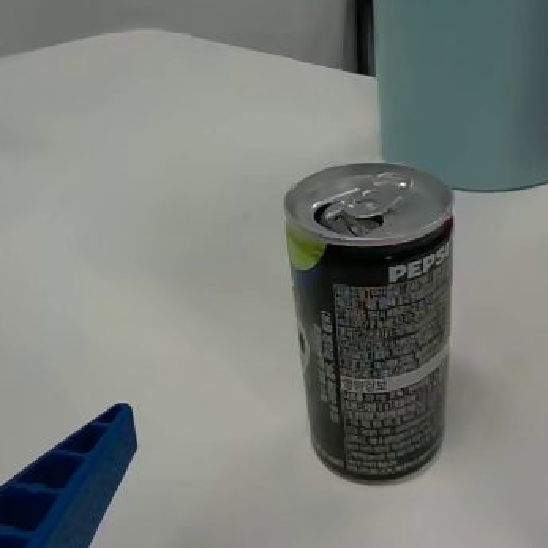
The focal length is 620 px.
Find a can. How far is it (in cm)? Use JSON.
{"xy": [371, 272], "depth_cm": 17.5}
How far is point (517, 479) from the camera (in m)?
0.222
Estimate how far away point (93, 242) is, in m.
0.377
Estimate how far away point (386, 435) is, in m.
0.208
